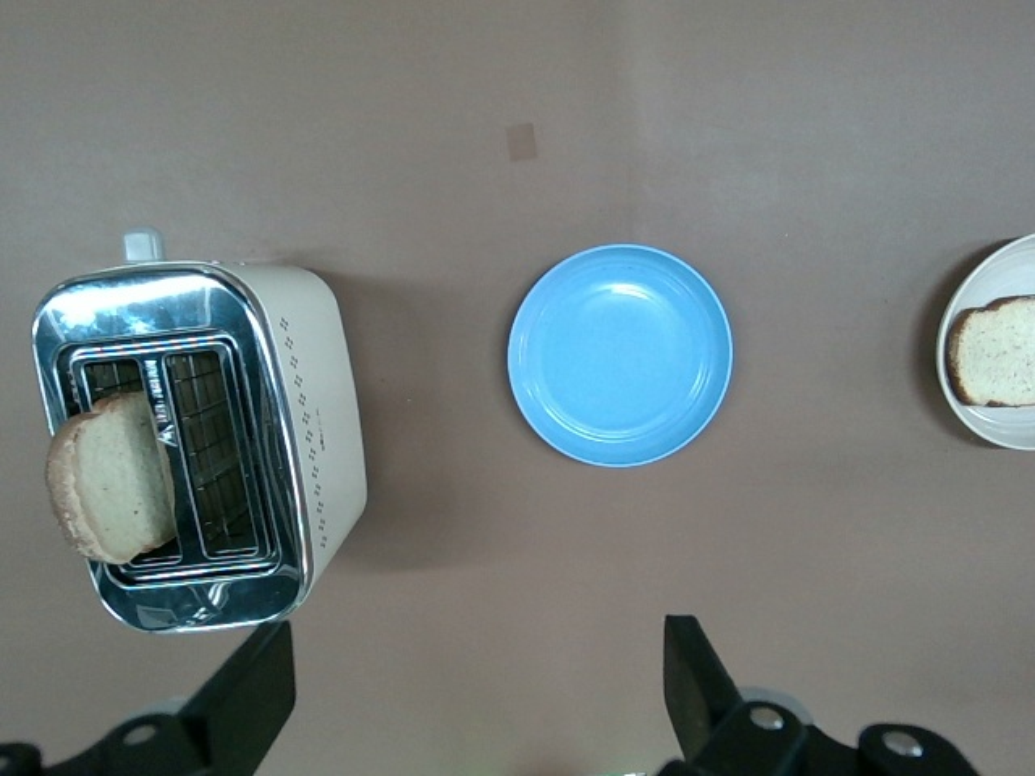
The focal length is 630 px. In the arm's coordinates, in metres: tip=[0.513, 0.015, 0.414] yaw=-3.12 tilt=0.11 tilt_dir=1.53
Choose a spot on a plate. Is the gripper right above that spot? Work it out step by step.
Plate: at (620, 354)
Where the gripper would land: (513, 375)
Offset right in the image ≈ 0.096 m
Offset up in the image ≈ 0.014 m
Image right, in the arm's axes = (cos(yaw), sin(yaw)) = (cos(-3.12), sin(-3.12)) = (-1.000, -0.022)
Image up, in the arm's axes = (-sin(yaw), cos(yaw)) = (0.022, -1.000)
Move = offset right × image right + offset up × image up = 0.096 × (-1.000, -0.022) + 0.014 × (0.022, -1.000) = (-0.096, -0.016) m
Goal = tip + move = (0.513, 0.015) + (-0.096, -0.016) = (0.417, -0.001) m
Distance to move = √((-0.096)² + (-0.016)²) = 0.097 m
Lined up (within 0.02 m)? 0.097 ≥ 0.02, so no
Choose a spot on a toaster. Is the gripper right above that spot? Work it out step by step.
Toaster: at (235, 351)
Where the gripper would land: (513, 375)
Offset right in the image ≈ -0.170 m
Offset up in the image ≈ 0.047 m
Image right, in the arm's axes = (cos(yaw), sin(yaw)) = (cos(-3.12), sin(-3.12)) = (-1.000, -0.022)
Image up, in the arm's axes = (-sin(yaw), cos(yaw)) = (0.022, -1.000)
Move = offset right × image right + offset up × image up = -0.170 × (-1.000, -0.022) + 0.047 × (0.022, -1.000) = (0.171, -0.043) m
Goal = tip + move = (0.513, 0.015) + (0.171, -0.043) = (0.684, -0.028) m
Distance to move = √(0.171² + (-0.043)²) = 0.176 m
Lined up (within 0.02 m)? 0.176 ≥ 0.02, so no
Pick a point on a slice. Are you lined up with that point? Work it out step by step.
Slice: at (109, 477)
Where the gripper would land: (513, 375)
Offset right in the image ≈ -0.247 m
Offset up in the image ≈ -0.027 m
Image right, in the arm's axes = (cos(yaw), sin(yaw)) = (cos(-3.12), sin(-3.12)) = (-1.000, -0.022)
Image up, in the arm's axes = (-sin(yaw), cos(yaw)) = (0.022, -1.000)
Move = offset right × image right + offset up × image up = -0.247 × (-1.000, -0.022) + (-0.027) × (0.022, -1.000) = (0.246, 0.032) m
Goal = tip + move = (0.513, 0.015) + (0.246, 0.032) = (0.759, 0.047) m
Distance to move = √(0.246² + 0.032²) = 0.248 m
Lined up (within 0.02 m)? 0.248 ≥ 0.02, so no
